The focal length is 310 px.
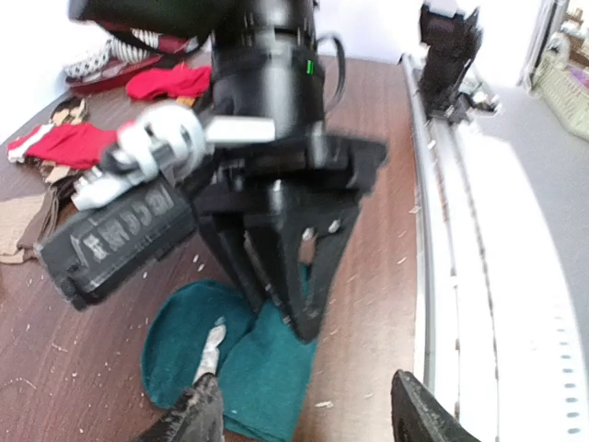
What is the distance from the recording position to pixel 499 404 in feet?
0.48

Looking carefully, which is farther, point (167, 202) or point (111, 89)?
point (111, 89)

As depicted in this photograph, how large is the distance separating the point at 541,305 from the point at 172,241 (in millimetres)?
251

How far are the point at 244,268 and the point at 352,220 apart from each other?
2.34 inches

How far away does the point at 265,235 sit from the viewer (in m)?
0.12

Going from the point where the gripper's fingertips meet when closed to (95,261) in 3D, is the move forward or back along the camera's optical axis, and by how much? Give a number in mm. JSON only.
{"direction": "back", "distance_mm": 19}

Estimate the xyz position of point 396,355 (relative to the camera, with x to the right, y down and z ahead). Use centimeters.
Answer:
(5.7, 7.7, 17.4)

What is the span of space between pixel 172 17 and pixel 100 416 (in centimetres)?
21.6

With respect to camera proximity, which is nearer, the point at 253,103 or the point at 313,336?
the point at 253,103

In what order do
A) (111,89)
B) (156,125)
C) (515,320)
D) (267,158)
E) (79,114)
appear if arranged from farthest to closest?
(111,89), (79,114), (515,320), (267,158), (156,125)

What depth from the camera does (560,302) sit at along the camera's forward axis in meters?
0.19

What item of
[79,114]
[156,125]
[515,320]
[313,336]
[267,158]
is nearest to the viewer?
[156,125]

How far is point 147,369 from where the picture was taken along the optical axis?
0.513 ft

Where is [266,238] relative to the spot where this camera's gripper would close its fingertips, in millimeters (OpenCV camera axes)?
(-15, -49, 26)

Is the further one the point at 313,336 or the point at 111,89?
the point at 111,89

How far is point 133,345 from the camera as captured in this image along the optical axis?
173mm

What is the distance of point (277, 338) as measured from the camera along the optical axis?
155 millimetres

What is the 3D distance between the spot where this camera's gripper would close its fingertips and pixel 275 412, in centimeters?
5.8

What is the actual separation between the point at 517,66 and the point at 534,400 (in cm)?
67.4

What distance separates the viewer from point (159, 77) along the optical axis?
0.43 meters

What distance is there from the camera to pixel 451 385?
6.23 inches

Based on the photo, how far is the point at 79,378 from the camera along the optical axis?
15.3cm

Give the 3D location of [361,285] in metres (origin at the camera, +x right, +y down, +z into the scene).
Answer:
(0.040, 0.038, 0.207)

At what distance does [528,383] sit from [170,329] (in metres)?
0.24

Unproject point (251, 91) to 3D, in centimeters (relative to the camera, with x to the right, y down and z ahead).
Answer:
(-2.2, -6.0, 12.5)

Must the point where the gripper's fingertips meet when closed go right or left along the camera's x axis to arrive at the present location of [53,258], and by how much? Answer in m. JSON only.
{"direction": "left", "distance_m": 0.070}

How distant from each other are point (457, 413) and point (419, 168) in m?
0.23
